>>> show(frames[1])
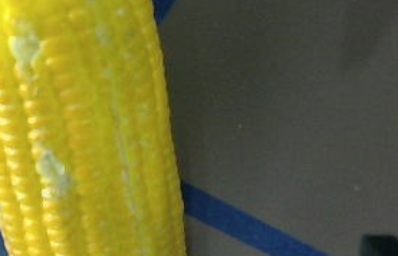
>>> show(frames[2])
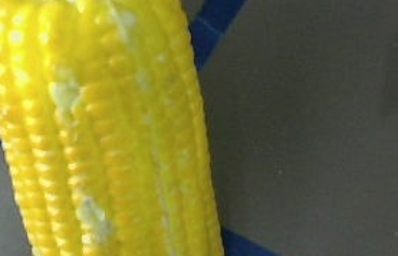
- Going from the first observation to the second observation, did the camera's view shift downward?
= no
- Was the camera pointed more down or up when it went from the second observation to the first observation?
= down
